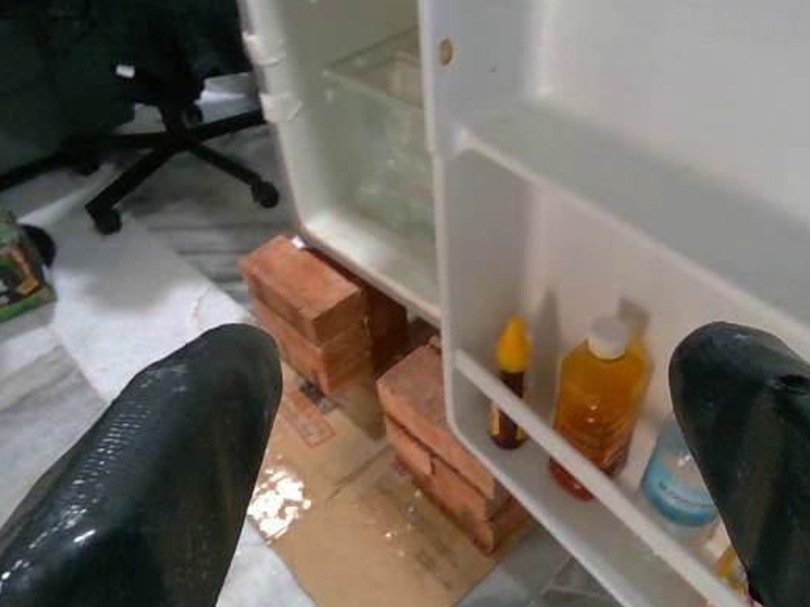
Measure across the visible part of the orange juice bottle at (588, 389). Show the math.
Real size: about 6.1 cm
Opposite edges: (560, 382), (639, 403)
Size in the image = sqrt((639 - 560)^2 + (403 - 382)^2) = 82 px
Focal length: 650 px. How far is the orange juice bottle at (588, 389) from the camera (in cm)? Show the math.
Distance = focal length * real size / size in the image = 650 * 6.1 / 82 = 48.4 cm
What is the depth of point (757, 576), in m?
0.079
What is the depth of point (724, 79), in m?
0.320
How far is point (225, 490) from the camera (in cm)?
7.8
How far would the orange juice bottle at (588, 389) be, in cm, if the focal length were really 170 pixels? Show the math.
Distance = focal length * real size / size in the image = 170 * 6.1 / 82 = 12.6 cm
